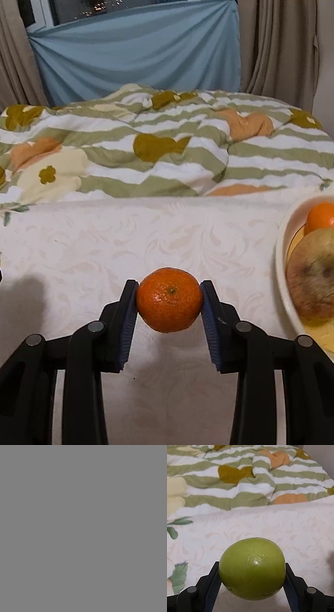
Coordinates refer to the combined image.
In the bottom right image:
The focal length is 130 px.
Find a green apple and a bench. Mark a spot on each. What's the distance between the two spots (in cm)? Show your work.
Green apple: at (252, 568), depth ≈ 8.2 cm
Bench: at (295, 533), depth ≈ 24.3 cm
Gap in the image plane ≈ 8.7 cm
Depth gap = 24.3 − 8.2 = 16.1 cm
Straight-line distance = √(gap in the image plane² + depth gap²) = √(8.7² + 16.1²) = 18.3 cm
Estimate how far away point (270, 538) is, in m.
0.229
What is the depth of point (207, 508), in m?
0.458
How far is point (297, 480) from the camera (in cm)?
68.1
